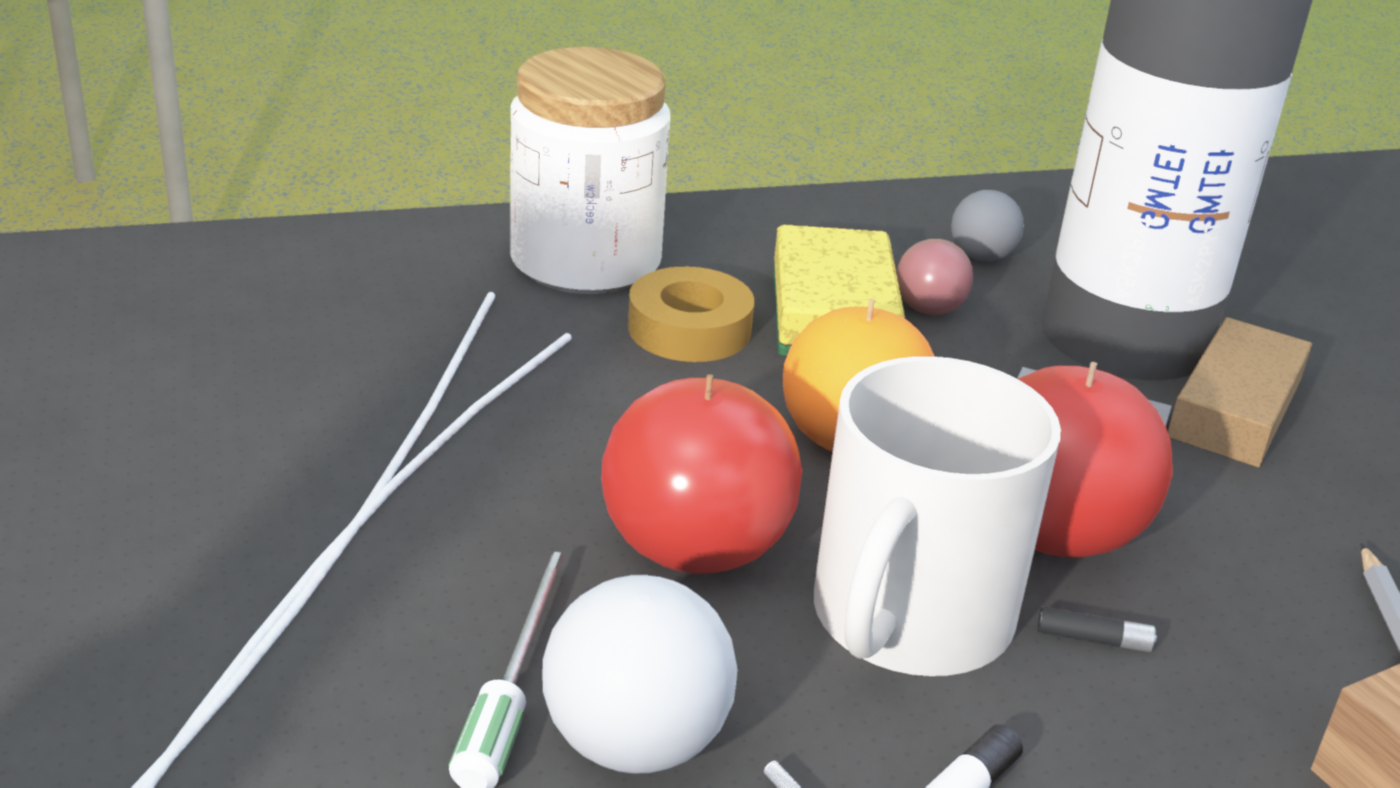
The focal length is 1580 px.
(1) does the jar near column 588, row 169 exceed 100cm in distance from the camera
Solution: No.
(2) Estimate the camera's range to the ball near column 987, row 225. Tell me briefly.
Solution: Approximately 86.5cm.
(3) Estimate, in the real 3D scene, the distance from the box near column 1239, row 391 to the jar near column 588, row 169. Tell me briefly.
Solution: Roughly 33.1cm.
(4) Is the separation between the box near column 1239, row 391 and the camera under 60cm?
Solution: No.
(5) Find the depth of point column 1139, row 755. Answer in a sentence.
Solution: The depth is 57.4cm.
(6) Please compute the straight-line distance between point column 162, row 592 and the ball near column 987, row 225. Answer in a sentence.
Solution: It's about 47.5cm.
(7) Distance of point column 30, row 709 from camera < 100cm?
Solution: Yes.
(8) Estimate how far from the lens point column 83, row 353 is. Answer in a sentence.
Solution: That's 74.9cm.
